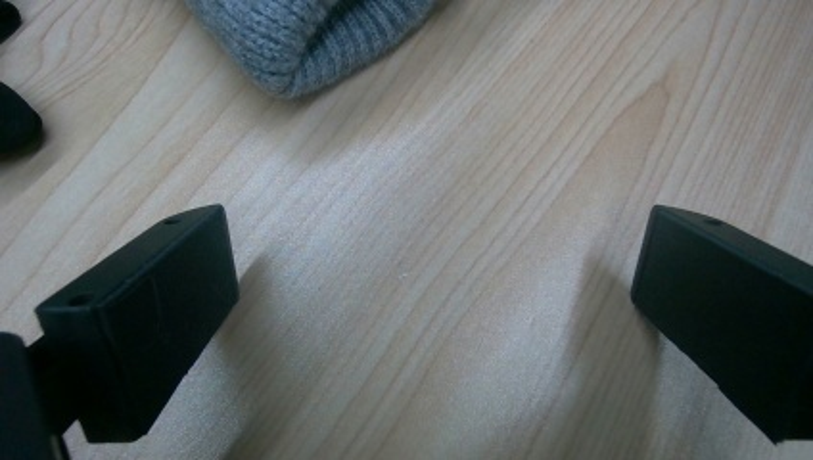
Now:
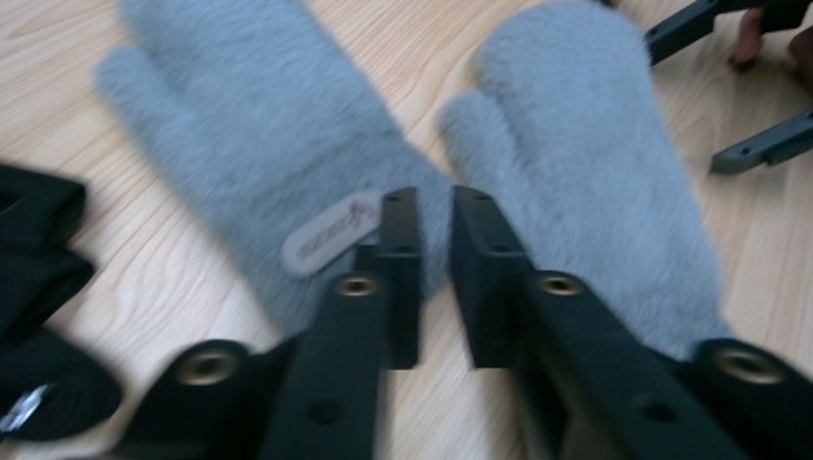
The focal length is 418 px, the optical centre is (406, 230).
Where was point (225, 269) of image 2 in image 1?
[170, 18]
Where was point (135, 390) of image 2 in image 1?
[63, 131]
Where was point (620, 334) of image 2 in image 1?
on the gripper
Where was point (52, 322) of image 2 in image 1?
out of view
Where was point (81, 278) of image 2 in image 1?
[2, 27]
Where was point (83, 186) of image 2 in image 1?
out of view
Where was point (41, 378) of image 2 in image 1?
out of view
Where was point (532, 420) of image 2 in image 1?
on the gripper
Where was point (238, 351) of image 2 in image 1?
on the gripper
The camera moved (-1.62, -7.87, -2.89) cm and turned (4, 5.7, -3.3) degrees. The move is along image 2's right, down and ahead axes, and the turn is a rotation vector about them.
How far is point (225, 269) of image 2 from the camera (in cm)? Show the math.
In image 1: (170, 18)
Lens distortion: small
With the camera's turn undone = (170, 18) rotated by (-4, -5.7, 3.3) degrees = (134, 27)
Disparity in y = 27 - 269 = -242 px
Pixels from centre = 27 - 230 = -203 px
Depth = (focal length · move down - pixels from centre · move ahead) / disparity = (418 · (-7.87) - (-203) · (-2.89)) / (-242) = (-3289.66 - 586.67) / (-242) = -3876.33 / (-242) = 16.0 cm
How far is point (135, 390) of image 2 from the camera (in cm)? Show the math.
In image 1: (63, 131)
Lens distortion: small
With the camera's turn undone = (63, 131) rotated by (-4, -5.7, 3.3) degrees = (0, 132)
Disparity in y = 132 - 390 = -258 px
Pixels from centre = 132 - 230 = -98 px
Depth = (focal length · move down - pixels from centre · move ahead) / disparity = (418 · (-7.87) - (-98) · (-2.89)) / (-258) = (-3289.66 - 283.22) / (-258) = -3572.88 / (-258) = 13.8 cm
